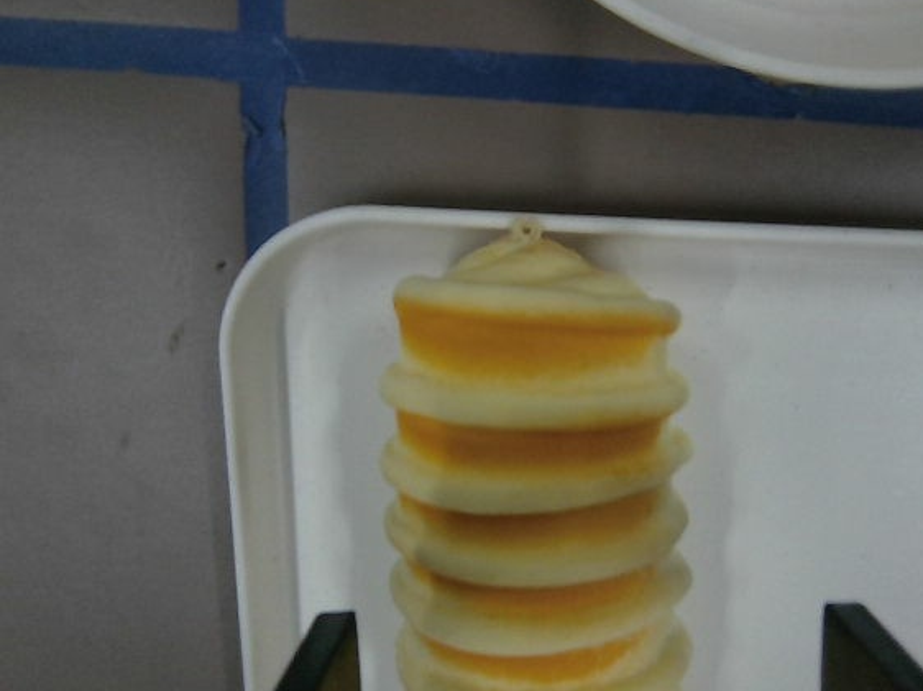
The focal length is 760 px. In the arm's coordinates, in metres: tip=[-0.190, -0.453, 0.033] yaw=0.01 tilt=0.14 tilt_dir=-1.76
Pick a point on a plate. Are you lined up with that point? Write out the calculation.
Plate: at (866, 416)
Spot straight below the gripper: (586, 629)
Error right in the picture: about 0.068 m
Error up in the picture: about 0.035 m
Picture right, in the arm's axes = (cos(yaw), sin(yaw)) = (cos(0.01), sin(0.01)) = (1.000, 0.010)
Picture up, in the arm's axes = (-sin(yaw), cos(yaw)) = (-0.010, 1.000)
Move = error right * picture right + error up * picture up = 0.068 * (1.000, 0.010) + 0.035 * (-0.010, 1.000) = (0.068, 0.036) m
Target = tip + move = (-0.190, -0.453) + (0.068, 0.036) = (-0.122, -0.417) m
Distance to move = sqrt(0.068^2 + 0.036^2) = 0.077 m
Lined up (within 0.02 m)? 0.077 >= 0.02, so no
